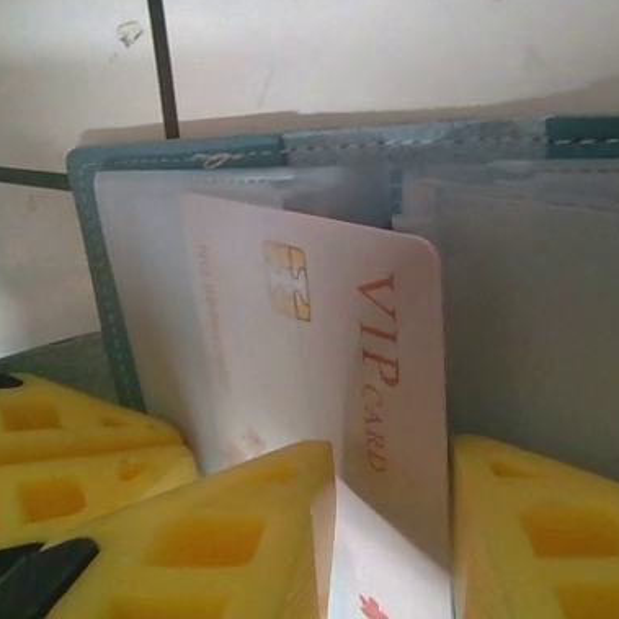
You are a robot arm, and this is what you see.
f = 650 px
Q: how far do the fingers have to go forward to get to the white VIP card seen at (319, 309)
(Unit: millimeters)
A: 8 mm.
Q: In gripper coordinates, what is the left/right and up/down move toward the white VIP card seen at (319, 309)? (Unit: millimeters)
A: 10 mm left and 23 mm up.
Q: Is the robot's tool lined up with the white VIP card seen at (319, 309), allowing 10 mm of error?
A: No.
